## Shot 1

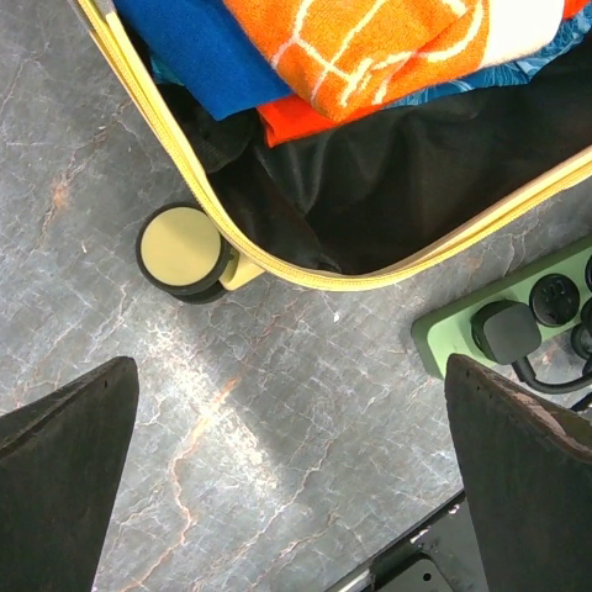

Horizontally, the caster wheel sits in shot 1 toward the left.
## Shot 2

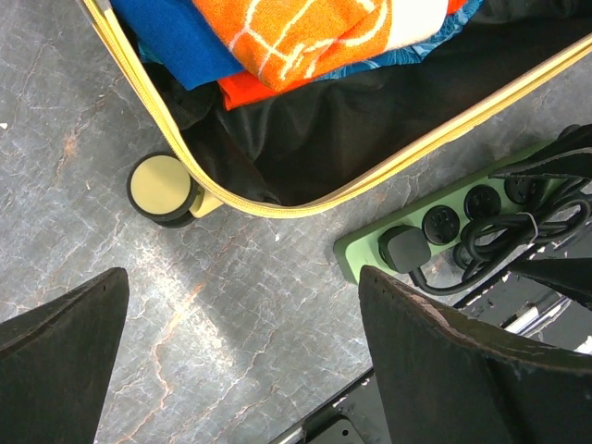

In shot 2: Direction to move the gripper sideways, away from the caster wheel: right.
